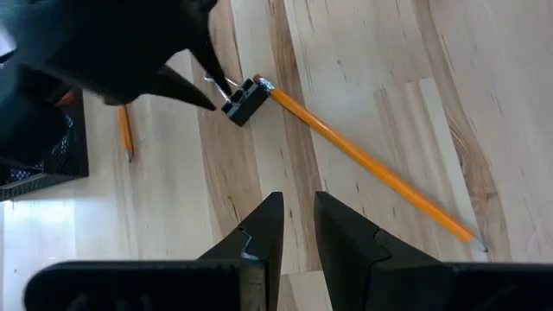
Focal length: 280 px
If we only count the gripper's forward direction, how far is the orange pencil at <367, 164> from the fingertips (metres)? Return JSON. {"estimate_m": 0.078}
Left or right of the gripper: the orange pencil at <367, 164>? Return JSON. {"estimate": "right"}
